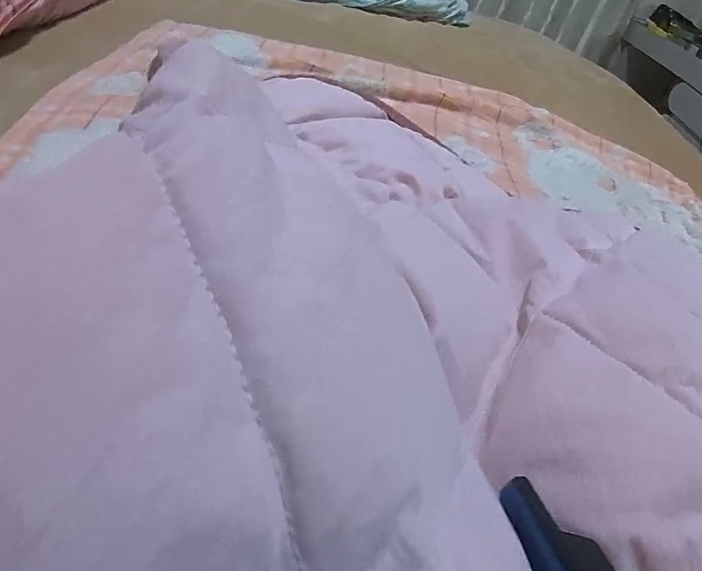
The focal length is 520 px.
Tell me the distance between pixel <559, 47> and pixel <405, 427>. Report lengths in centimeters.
174.0 centimeters.

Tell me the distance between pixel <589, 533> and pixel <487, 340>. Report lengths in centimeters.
6.0 centimeters.

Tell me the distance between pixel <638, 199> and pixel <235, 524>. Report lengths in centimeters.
66.0 centimeters.

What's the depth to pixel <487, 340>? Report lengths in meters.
0.139 meters.

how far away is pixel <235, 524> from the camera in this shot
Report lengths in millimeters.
61 millimeters.

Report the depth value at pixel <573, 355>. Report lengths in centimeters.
13.7 centimeters.

